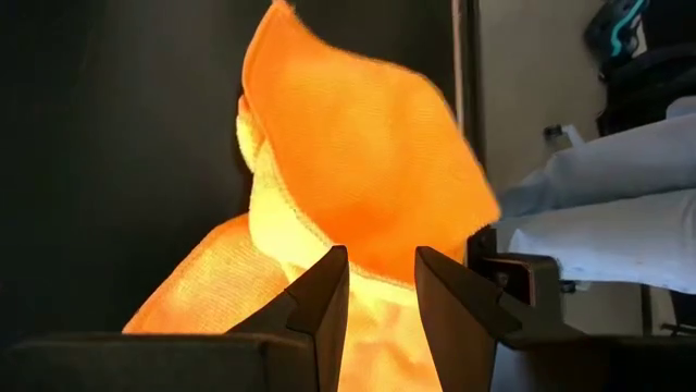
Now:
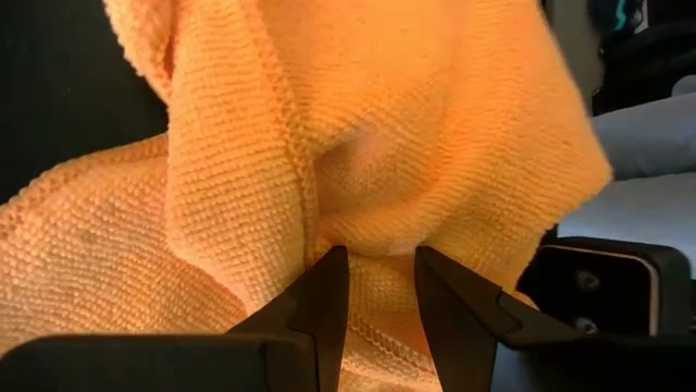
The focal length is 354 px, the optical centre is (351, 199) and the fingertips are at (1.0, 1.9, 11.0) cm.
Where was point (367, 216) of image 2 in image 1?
[362, 242]
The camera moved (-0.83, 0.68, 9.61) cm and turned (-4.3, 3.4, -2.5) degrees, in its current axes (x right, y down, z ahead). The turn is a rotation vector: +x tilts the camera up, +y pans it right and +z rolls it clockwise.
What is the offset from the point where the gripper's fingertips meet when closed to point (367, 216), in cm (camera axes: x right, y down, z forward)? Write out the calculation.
Match in image 1: (362, 242)
Lens distortion: small, but the parallax is too slight for a reliable depth
Depth ≈ 10.3 cm
Right of the camera = (x - centre x) · depth / focal length = (367 - 351) · 10.3 / 354 = 0.5 cm
Down from the camera = (y - centre y) · depth / focal length = (216 - 199) · 10.3 / 354 = 0.5 cm
From the fingertips = (right, down, depth) - fingertips = (0.5, 0.5, 10.3) - (1.0, 1.9, 11.0) = (-0.5, -1.4, -0.7) cm
Would the fingertips close on that exact spot? maybe
